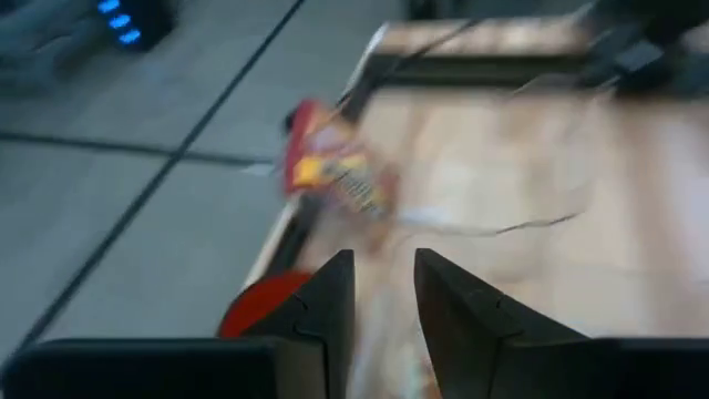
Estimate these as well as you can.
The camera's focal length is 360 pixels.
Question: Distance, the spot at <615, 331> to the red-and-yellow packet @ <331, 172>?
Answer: 27.5 cm

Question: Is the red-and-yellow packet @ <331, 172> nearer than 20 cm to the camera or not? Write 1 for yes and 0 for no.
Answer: 0

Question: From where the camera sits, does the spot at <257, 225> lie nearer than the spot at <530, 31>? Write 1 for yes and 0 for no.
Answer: 0

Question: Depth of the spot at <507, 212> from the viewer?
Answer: 37.9 cm

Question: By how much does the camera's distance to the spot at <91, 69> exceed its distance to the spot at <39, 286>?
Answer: 133.7 cm

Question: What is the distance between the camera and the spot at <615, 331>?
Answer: 28.9 cm

